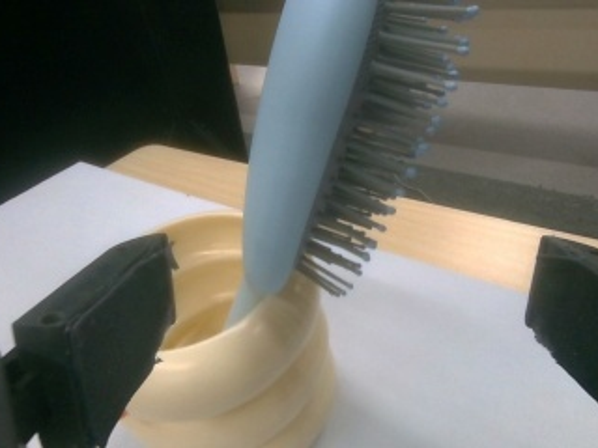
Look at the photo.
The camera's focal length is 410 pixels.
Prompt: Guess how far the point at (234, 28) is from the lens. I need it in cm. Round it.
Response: 179 centimeters

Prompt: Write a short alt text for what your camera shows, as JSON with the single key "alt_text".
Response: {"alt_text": "A light blue hairbrush standing handle-down in a cream ridged cup on a white surface, between two black gripper fingers."}

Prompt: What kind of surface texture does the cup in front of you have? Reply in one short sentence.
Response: It is smooth and glossy with thick, rounded rings.

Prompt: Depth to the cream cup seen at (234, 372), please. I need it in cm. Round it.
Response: 14 centimeters

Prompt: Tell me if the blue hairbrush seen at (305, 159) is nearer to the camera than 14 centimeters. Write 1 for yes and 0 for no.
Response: 1

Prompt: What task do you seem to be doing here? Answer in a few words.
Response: Putting a hairbrush in a cup, or taking it out

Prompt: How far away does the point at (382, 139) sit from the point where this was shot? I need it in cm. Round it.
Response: 10 centimeters

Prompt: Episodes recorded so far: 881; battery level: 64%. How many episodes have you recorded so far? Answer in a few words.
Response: 881 episodes

